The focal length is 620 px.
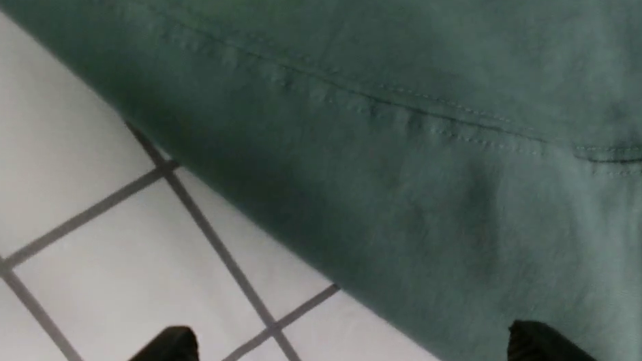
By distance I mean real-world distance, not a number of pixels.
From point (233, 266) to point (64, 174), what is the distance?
1.87 inches

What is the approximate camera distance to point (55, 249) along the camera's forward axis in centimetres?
15.3

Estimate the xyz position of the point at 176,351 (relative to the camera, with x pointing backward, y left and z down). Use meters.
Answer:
(-0.102, 0.024, 0.028)

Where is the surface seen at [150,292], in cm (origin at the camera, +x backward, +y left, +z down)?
(-16.0, 4.4, 2.9)

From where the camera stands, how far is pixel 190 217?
0.16m

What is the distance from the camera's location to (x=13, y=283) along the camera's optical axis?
0.15 m

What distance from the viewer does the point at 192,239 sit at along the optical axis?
0.16 meters

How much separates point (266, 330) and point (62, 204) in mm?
63

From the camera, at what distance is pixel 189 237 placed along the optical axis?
16.1cm

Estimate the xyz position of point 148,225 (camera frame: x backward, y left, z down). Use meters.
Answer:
(-0.157, 0.044, 0.012)

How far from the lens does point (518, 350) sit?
11.0 cm

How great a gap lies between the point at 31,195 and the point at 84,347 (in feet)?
0.14

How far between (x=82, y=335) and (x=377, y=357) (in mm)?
83

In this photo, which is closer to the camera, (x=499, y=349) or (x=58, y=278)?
(x=58, y=278)

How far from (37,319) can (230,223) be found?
5.2cm

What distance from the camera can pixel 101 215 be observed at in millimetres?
154

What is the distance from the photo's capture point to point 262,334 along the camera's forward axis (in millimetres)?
171

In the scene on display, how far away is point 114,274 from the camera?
0.16 meters

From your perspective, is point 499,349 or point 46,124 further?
point 499,349

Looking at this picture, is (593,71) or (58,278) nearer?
(58,278)
